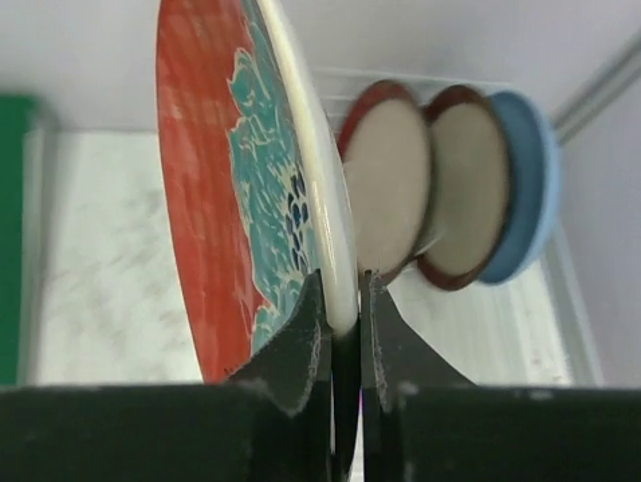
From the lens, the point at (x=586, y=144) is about 25 inches away.
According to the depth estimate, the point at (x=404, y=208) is 18 inches from the camera.
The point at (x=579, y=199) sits 26 inches from the camera.
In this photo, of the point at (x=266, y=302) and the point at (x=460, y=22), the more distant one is the point at (x=460, y=22).
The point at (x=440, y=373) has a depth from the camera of 3 inches.
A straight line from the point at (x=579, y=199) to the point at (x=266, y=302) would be 23 inches long.
